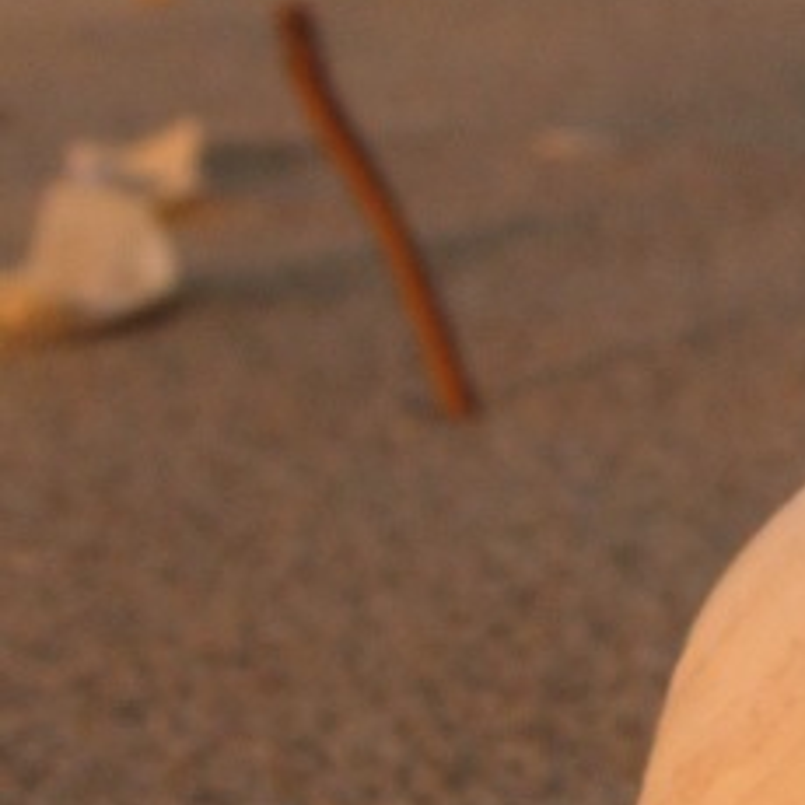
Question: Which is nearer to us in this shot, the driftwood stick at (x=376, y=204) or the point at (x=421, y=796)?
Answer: the point at (x=421, y=796)

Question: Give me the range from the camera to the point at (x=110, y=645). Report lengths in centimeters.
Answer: 51.6 centimeters

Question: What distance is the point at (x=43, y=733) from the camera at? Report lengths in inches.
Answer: 19.3 inches

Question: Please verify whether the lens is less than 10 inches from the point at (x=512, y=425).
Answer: no

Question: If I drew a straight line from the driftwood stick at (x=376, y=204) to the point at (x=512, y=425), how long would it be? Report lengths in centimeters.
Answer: 3.5 centimeters

